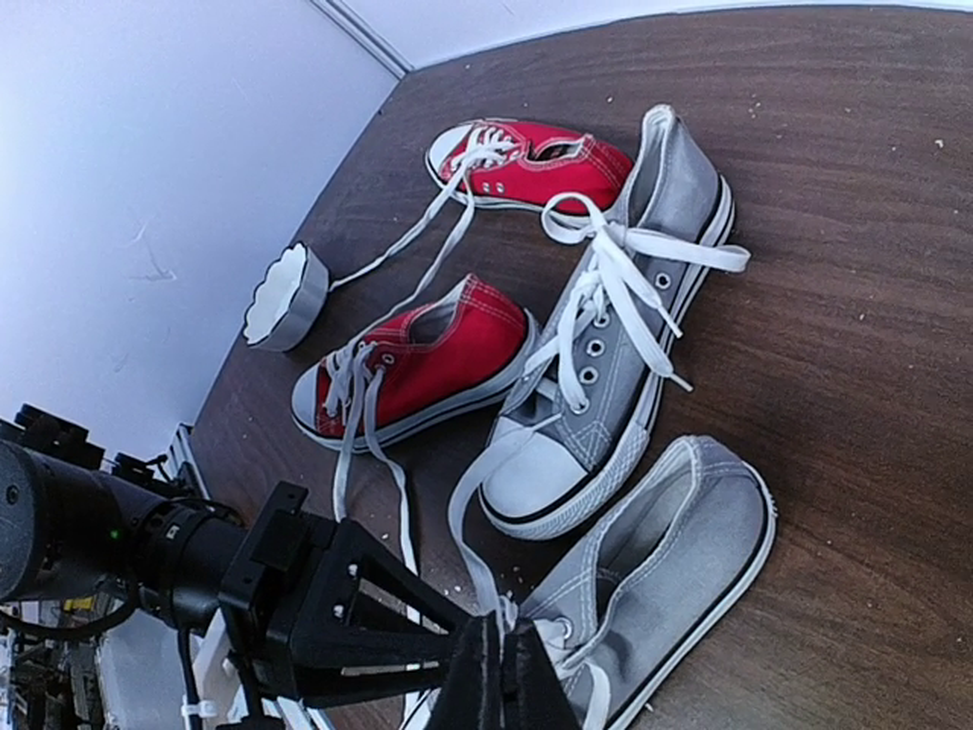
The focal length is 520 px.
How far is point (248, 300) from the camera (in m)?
0.774
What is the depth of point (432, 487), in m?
0.355
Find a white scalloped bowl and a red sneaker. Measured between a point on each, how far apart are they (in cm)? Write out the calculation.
White scalloped bowl: at (292, 292), depth ≈ 53.4 cm
Red sneaker: at (545, 160), depth ≈ 34.9 cm
Offset in the image plane ≈ 26.6 cm
Depth offset = 53.4 - 34.9 = 18.5 cm
Distance = √(offset in the image plane² + depth offset²) = √(26.6² + 18.5²) = 32.4 cm
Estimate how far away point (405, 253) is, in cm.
50.8
